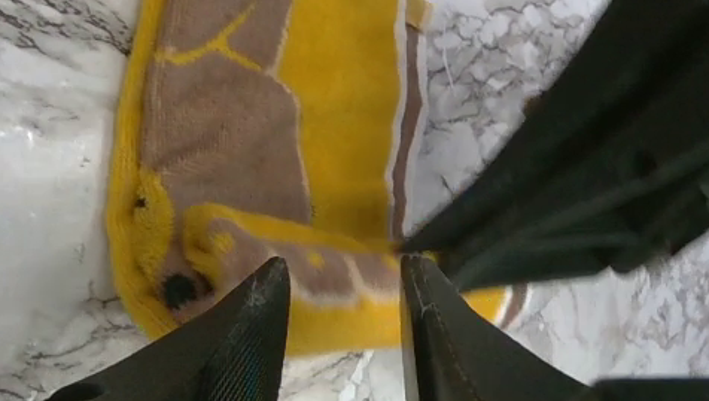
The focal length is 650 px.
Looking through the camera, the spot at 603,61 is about 18 cm away.
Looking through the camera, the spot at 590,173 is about 18 cm away.
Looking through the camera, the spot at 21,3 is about 19 cm away.
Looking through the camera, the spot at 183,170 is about 21 cm away.
